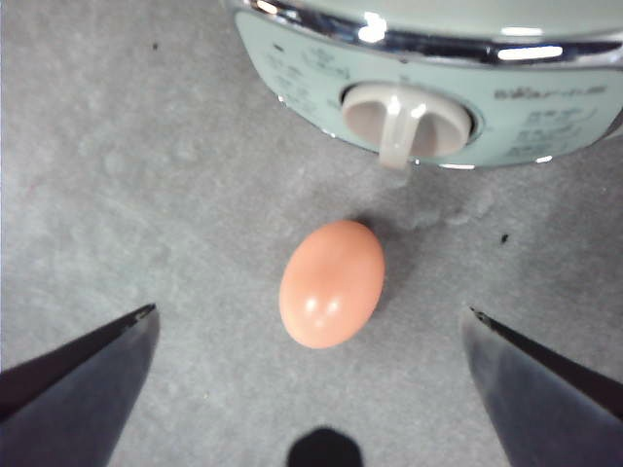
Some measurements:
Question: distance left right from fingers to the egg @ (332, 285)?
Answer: 0.6 cm right

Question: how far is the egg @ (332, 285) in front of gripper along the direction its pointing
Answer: About 4.6 cm

